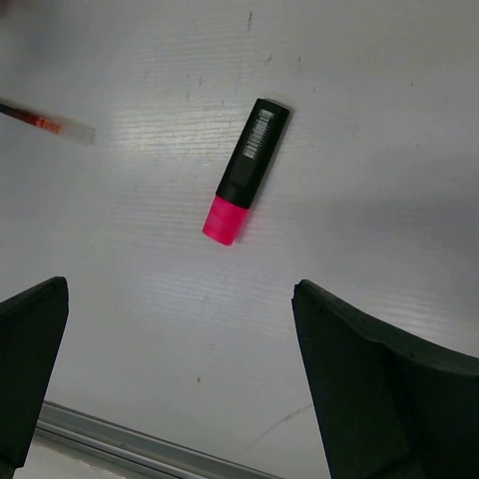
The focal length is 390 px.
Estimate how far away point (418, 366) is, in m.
0.07
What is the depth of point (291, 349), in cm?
30.9
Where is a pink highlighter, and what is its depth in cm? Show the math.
Location: (250, 159)
Edges: (215, 241), (275, 104)
Apparent size = sqrt((275 - 215)^2 + (241 - 104)^2) = 150 px
Physical size: about 10.5 cm
Depth = focal length * physical size / apparent size = 390 * 10.5 / 150 = 27.3 cm
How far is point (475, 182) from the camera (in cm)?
23.1
